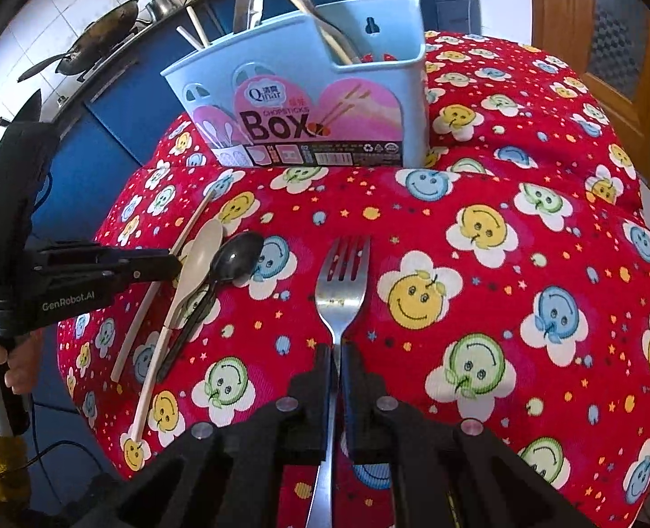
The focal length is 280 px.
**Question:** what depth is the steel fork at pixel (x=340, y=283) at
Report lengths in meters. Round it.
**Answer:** 0.13

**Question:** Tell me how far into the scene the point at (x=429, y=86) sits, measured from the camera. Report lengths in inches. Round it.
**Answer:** 8

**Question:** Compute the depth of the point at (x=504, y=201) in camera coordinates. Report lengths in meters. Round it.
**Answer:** 0.13

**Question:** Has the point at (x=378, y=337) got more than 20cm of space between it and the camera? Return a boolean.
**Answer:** False

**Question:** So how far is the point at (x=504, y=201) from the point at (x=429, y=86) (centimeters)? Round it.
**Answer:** 14

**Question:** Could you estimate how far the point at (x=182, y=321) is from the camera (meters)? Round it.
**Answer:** 0.16

